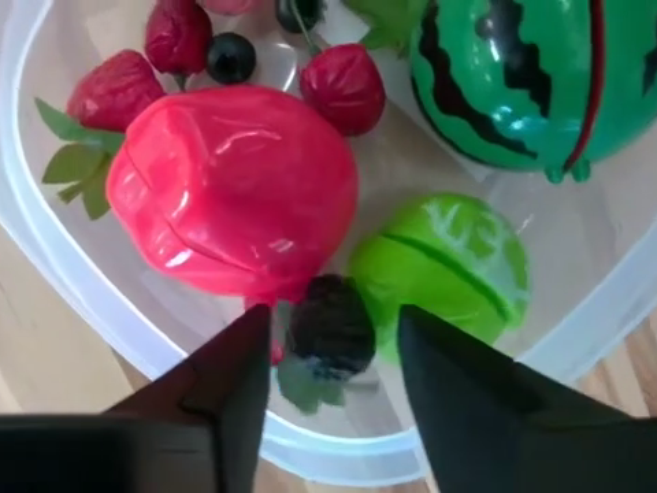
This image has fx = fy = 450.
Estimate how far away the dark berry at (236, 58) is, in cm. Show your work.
True span ~ 1.4 cm
Edges: (207, 58), (255, 58)
Span in pixels = 255 - 207 = 48 px
Distance = focal length * true span / span in pixels = 450 * 1.4 / 48 = 13.1 cm
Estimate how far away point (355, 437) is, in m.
0.171
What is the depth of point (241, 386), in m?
0.071
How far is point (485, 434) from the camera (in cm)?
6.7
